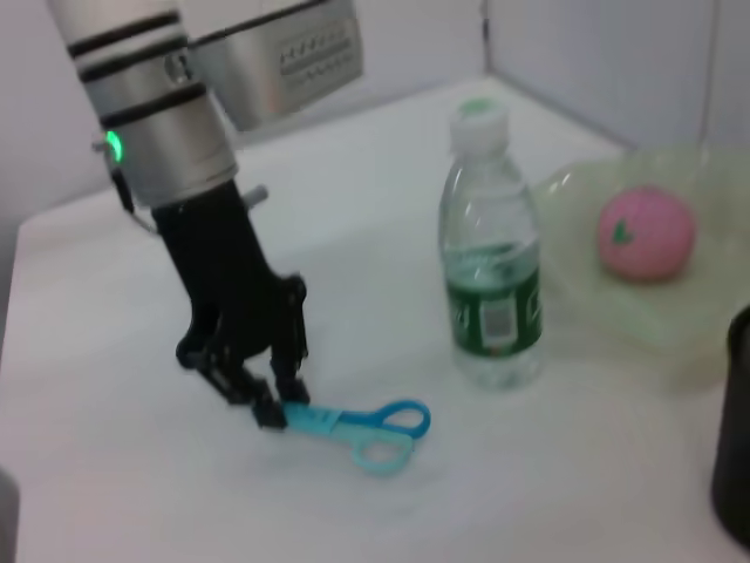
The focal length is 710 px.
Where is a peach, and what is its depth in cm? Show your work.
Location: (645, 232)
Edge pixels: (646, 185), (646, 280)
Span in pixels = 280 - 185 = 95 px
Actual span ≈ 6.9 cm
Distance from the camera = focal length × actual span / span in pixels = 710 × 6.9 / 95 = 51.6 cm
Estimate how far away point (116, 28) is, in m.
0.322
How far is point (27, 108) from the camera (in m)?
0.792
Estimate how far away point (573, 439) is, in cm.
42.5
